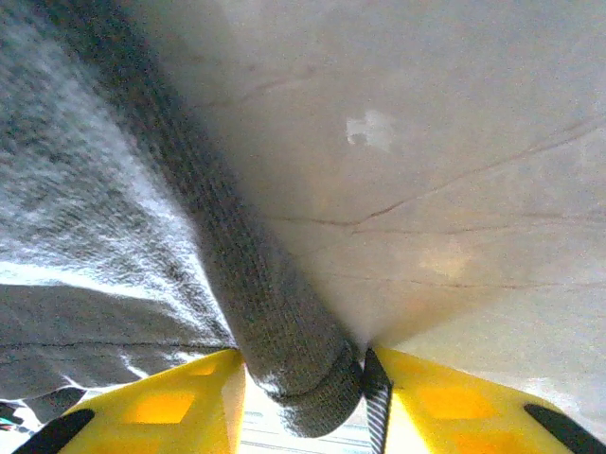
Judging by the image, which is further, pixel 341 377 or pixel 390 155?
pixel 341 377

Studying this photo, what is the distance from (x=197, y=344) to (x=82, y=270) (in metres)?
0.034

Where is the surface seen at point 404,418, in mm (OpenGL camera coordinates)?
(18, -32, -62)

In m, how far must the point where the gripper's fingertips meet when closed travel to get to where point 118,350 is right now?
0.061

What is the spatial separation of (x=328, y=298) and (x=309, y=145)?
3.8 cm

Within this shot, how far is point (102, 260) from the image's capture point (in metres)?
0.076

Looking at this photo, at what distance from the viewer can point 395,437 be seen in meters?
0.067

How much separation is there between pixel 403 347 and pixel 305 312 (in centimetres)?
2.8

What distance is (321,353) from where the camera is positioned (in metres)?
0.080

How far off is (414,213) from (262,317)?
3.4 cm

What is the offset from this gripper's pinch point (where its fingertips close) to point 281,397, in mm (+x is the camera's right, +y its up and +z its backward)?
(-5, -3, 10)

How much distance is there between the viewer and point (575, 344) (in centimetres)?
7.1

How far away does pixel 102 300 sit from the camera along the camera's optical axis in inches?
3.94

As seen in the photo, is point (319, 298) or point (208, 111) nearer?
point (208, 111)

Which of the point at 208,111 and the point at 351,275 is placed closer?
the point at 208,111

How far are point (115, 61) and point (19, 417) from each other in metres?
0.442

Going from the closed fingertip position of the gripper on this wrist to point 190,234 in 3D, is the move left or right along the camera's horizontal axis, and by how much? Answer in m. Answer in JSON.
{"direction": "left", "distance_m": 0.020}

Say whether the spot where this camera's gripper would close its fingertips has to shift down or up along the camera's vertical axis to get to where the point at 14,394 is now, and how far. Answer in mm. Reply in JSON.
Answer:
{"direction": "down", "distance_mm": 25}

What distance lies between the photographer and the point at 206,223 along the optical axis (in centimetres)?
6.0

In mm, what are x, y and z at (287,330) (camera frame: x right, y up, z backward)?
(-2, -20, -74)

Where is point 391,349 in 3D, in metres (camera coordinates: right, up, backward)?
(0.022, -0.029, -0.089)

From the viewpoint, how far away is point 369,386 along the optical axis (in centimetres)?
8.7

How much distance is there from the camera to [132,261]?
0.245 ft

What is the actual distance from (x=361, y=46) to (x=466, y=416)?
2.70 inches

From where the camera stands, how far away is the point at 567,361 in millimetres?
76
